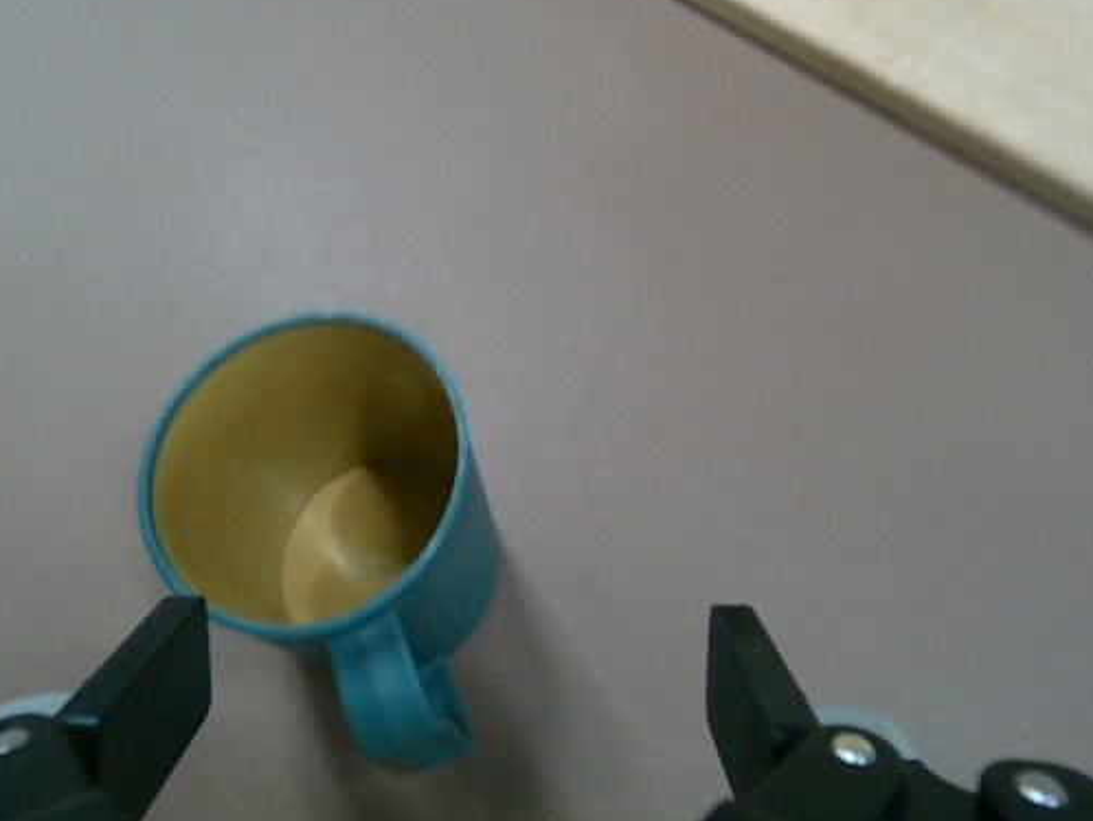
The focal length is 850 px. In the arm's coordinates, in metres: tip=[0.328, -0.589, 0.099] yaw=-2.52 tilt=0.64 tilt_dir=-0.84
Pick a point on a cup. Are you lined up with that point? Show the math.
Cup: pixel (310, 492)
Going straight down, the gripper lands at: (515, 721)
Offset right in the image ≈ -0.069 m
Offset up in the image ≈ 0.074 m
Image right, in the arm's axes = (cos(yaw), sin(yaw)) = (cos(-2.52), sin(-2.52)) = (-0.813, -0.582)
Image up, in the arm's axes = (-sin(yaw), cos(yaw)) = (0.582, -0.813)
Move = offset right * image right + offset up * image up = -0.069 * (-0.813, -0.582) + 0.074 * (0.582, -0.813) = (0.099, -0.020) m
New position = tip + move = (0.328, -0.589) + (0.099, -0.020) = (0.427, -0.609) m
Length of the move = sqrt(0.099^2 + (-0.020)^2) = 0.101 m
Lined up (within 0.02 m)? 0.101 >= 0.02, so no
